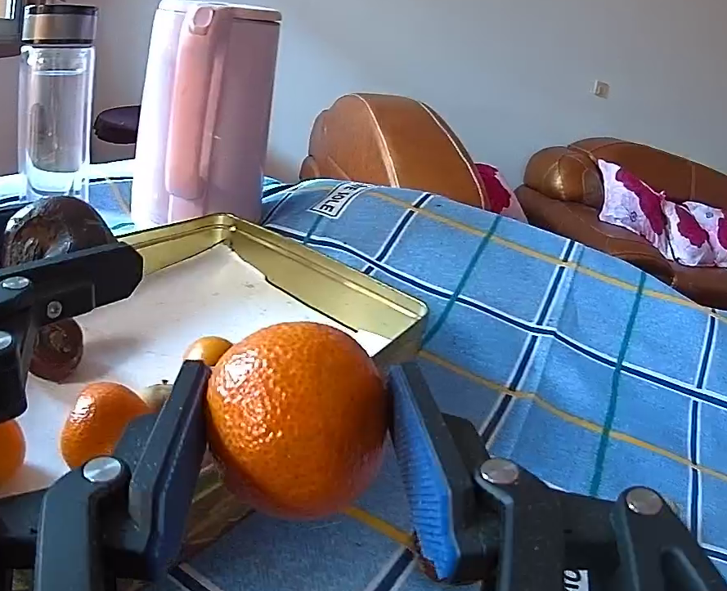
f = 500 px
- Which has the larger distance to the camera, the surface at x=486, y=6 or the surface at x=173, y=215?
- the surface at x=486, y=6
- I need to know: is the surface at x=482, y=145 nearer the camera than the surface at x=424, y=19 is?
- no
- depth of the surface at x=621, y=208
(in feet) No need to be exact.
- 7 feet
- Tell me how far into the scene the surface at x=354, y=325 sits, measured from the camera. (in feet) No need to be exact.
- 1 foot
